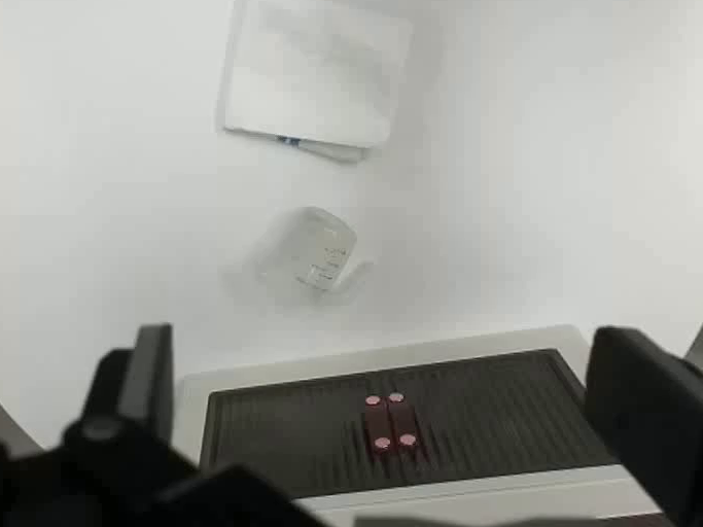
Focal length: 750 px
> nearer the camera? the point at (x=545, y=487) or the point at (x=74, y=280)
The point at (x=545, y=487)
> Is the point at (x=625, y=443) more distant from the camera than 10 inches?
No
> camera to the point at (x=667, y=223) distance pls
~34.5 inches
> How far is the point at (x=112, y=457) from me, looking through this camera?
~4.1 inches
> How far does the point at (x=148, y=344) lie from the point of view of this shot?
~5.5 inches
